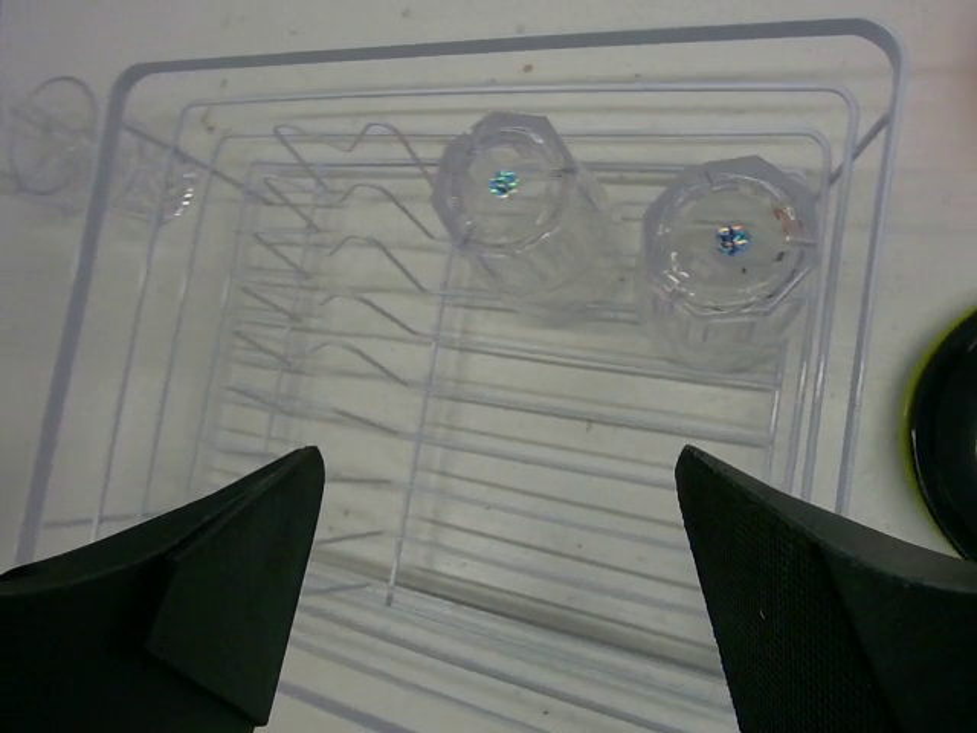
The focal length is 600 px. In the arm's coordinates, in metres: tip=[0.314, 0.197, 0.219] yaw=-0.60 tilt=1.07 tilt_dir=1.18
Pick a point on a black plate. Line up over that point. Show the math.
Black plate: at (941, 416)
Going straight down, the gripper lands at: (627, 461)
Offset right in the picture ≈ 0.146 m
Offset up in the picture ≈ 0.020 m
Picture right, in the arm's axes = (cos(yaw), sin(yaw)) = (cos(-0.60), sin(-0.60)) = (0.825, -0.565)
Picture up, in the arm's axes = (-sin(yaw), cos(yaw)) = (0.565, 0.825)
Move = offset right × picture right + offset up × picture up = 0.146 × (0.825, -0.565) + 0.020 × (0.565, 0.825) = (0.132, -0.066) m
Goal = tip + move = (0.314, 0.197) + (0.132, -0.066) = (0.446, 0.131) m
Distance to move = √(0.132² + (-0.066)²) = 0.148 m
Lined up before moving (within 0.02 m)? 0.148 ≥ 0.02, so no
